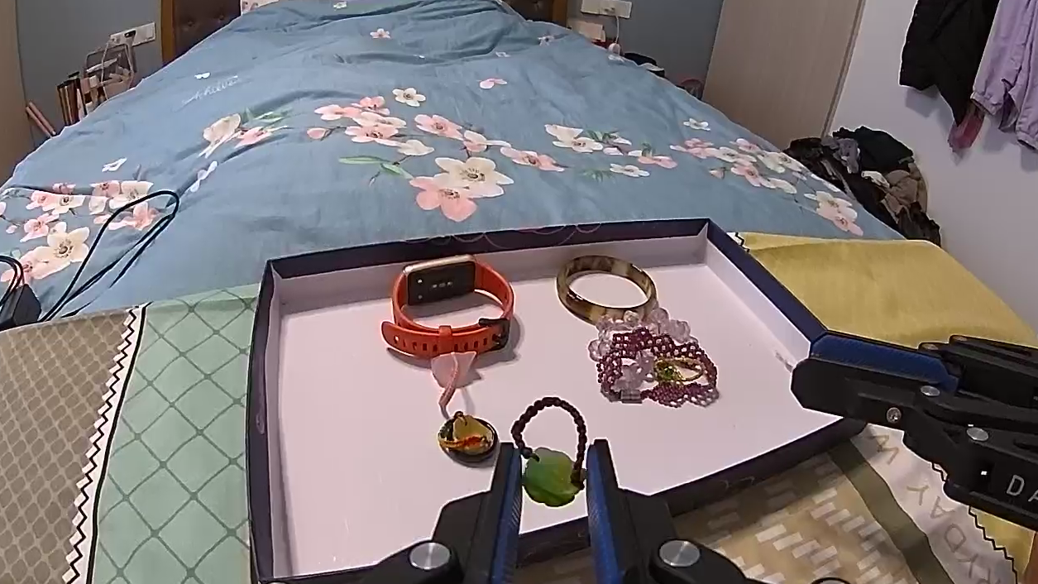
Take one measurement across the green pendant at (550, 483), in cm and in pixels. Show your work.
True span: about 1.4 cm
Opposite edges: (544, 505), (560, 453)
Span in the image = sqrt((560 - 544)^2 + (505 - 453)^2) = 54 px
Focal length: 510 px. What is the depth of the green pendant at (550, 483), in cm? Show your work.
Distance from the camera = focal length * true span / span in the image = 510 * 1.4 / 54 = 13.2 cm
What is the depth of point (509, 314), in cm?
26.2
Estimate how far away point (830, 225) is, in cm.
68.8
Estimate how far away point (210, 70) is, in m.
1.018
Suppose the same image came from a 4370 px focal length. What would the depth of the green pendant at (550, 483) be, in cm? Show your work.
Distance from the camera = focal length * true span / span in the image = 4370 * 1.4 / 54 = 113.3 cm
